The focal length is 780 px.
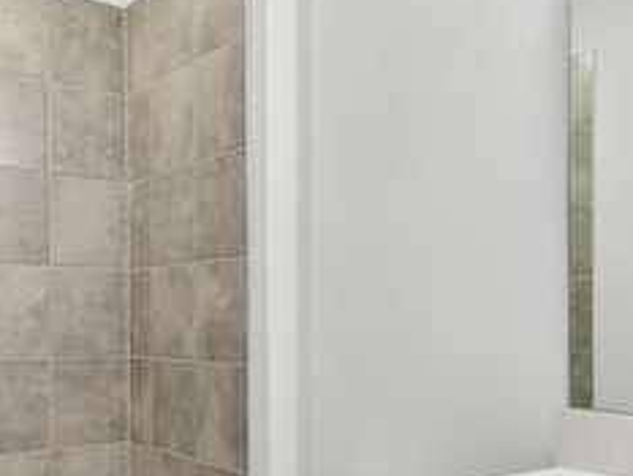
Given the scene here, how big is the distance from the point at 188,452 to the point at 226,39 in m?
1.23

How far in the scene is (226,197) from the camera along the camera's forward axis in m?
2.27

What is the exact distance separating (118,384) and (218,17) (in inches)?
49.1

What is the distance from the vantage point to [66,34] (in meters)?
2.72

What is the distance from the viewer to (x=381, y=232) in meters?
1.89

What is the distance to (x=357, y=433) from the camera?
1.91 metres

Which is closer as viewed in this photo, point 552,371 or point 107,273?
point 552,371

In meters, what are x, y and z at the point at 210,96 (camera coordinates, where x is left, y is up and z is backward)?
(0.31, 0.40, -2.37)

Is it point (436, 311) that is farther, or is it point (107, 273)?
point (107, 273)

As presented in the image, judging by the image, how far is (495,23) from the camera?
5.39ft

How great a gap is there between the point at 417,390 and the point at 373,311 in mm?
239

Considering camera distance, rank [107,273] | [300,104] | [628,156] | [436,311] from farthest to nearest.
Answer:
[107,273], [300,104], [436,311], [628,156]

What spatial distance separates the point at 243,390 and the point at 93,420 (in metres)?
0.74

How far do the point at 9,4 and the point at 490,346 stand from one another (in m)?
1.93

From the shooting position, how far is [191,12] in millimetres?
2481

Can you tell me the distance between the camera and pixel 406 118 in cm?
184

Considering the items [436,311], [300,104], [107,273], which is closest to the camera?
[436,311]

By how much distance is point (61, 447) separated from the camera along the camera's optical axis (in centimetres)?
253

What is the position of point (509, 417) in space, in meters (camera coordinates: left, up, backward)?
(-0.39, -0.37, -1.54)

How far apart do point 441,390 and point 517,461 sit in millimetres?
245

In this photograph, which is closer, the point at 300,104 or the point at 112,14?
the point at 300,104

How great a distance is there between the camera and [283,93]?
2186 millimetres

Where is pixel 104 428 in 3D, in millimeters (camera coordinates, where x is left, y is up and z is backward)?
(717, -654, -2627)
